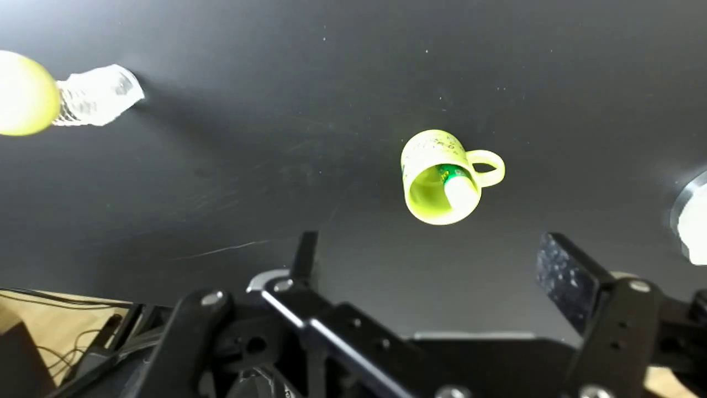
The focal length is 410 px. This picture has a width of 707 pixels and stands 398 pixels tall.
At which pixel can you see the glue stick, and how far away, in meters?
[462, 192], 0.445 meters

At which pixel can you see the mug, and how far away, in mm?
(431, 147), 483 mm

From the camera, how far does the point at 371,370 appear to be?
0.256ft

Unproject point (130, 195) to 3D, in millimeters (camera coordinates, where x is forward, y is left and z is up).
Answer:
(594, 331, 8)

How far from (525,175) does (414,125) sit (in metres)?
0.174

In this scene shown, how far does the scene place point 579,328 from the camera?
0.133 metres

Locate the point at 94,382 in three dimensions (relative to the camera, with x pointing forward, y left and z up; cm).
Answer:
(86.4, 55.8, -38.6)

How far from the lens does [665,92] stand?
49.8 centimetres

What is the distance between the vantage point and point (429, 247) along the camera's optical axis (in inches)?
24.83

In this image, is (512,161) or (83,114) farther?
(512,161)

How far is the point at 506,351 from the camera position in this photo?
0.302 feet

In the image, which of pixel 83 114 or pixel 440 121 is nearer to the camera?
pixel 83 114

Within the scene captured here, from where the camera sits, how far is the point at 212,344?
9.2 centimetres

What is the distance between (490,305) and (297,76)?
0.491m

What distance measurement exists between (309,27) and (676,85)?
44.8cm

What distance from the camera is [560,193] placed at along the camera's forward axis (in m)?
0.575

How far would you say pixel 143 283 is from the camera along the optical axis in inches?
26.93

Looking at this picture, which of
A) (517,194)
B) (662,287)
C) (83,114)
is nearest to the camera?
(83,114)

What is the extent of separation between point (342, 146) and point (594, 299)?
0.441 m
